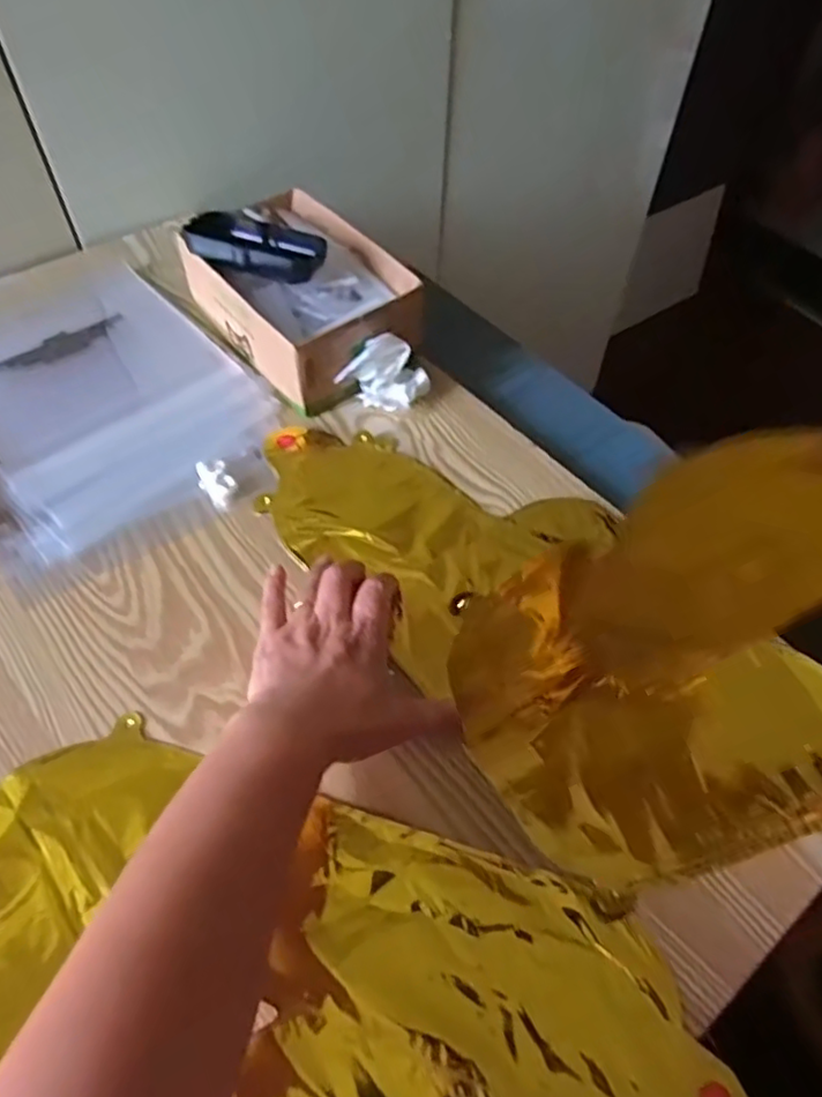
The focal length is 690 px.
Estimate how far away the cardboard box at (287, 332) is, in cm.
58.0
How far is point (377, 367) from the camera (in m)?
0.526
